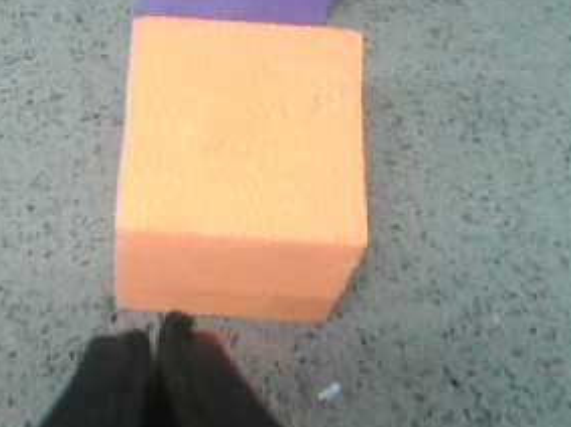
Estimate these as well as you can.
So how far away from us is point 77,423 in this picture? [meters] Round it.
About 0.09 meters
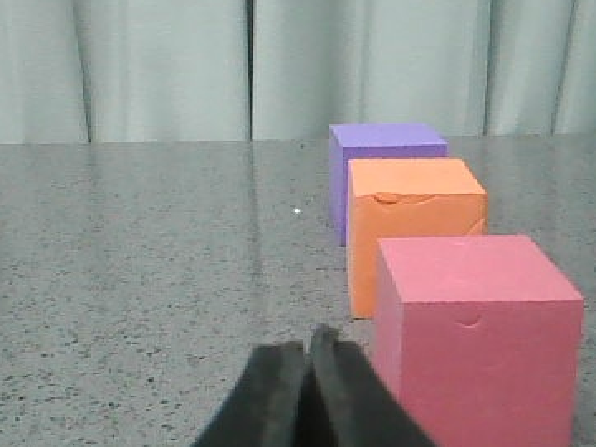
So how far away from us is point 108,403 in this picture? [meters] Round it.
About 0.32 meters
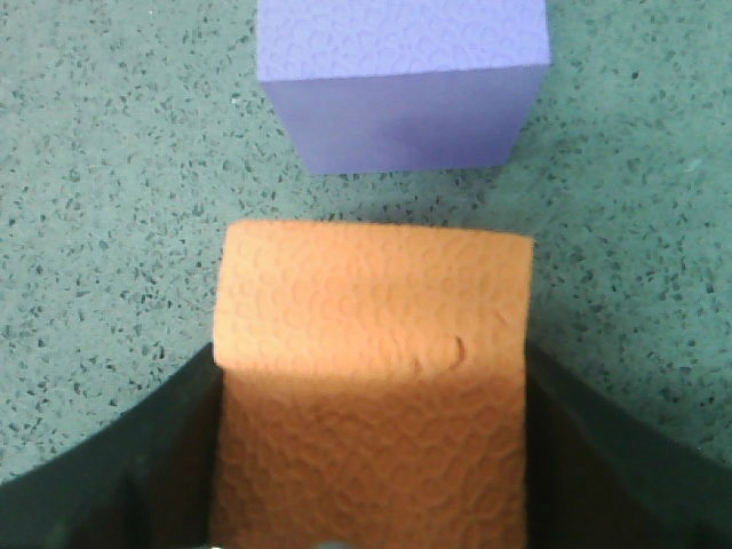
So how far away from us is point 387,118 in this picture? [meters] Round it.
About 0.14 meters
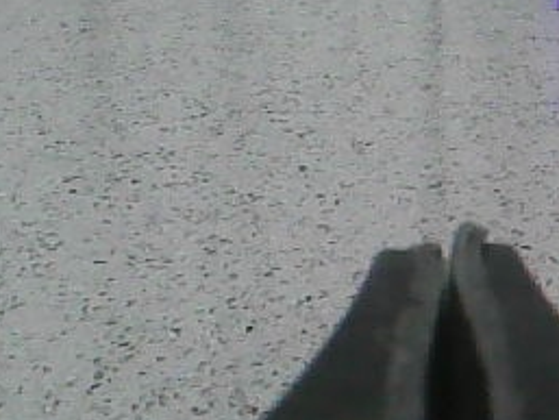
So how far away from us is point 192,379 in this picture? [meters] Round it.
About 0.25 meters
